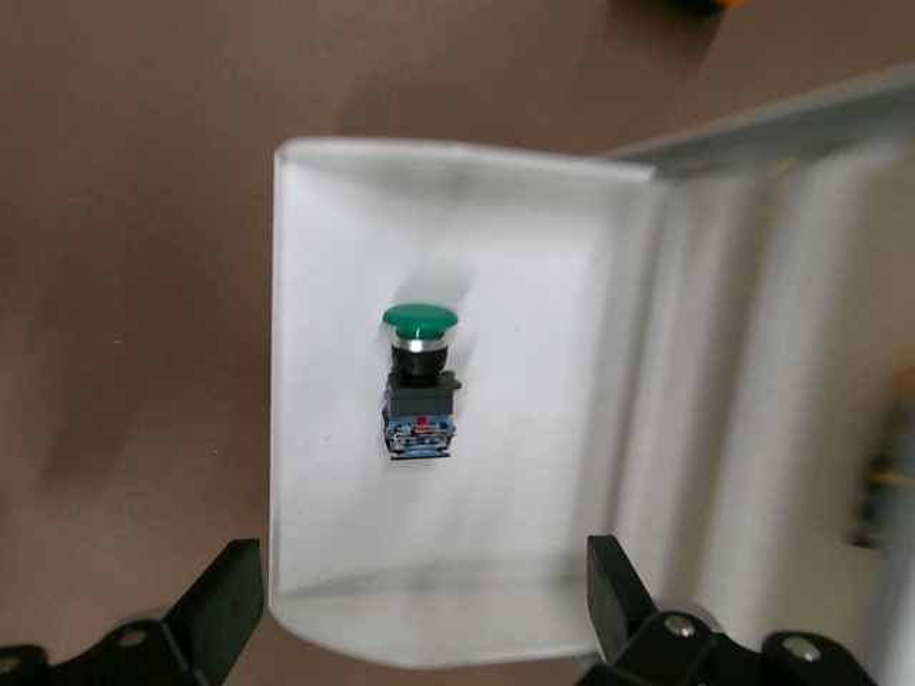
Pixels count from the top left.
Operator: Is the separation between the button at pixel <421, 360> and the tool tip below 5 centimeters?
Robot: no
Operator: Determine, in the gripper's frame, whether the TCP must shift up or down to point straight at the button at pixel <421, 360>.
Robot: up
